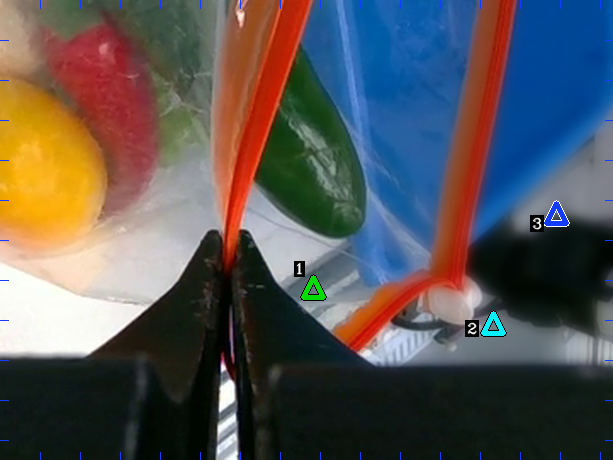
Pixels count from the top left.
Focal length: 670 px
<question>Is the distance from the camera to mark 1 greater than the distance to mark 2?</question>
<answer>No</answer>
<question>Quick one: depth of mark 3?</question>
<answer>Approximately 0.814 metres</answer>
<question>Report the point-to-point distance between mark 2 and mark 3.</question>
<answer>Approximately 0.162 metres</answer>
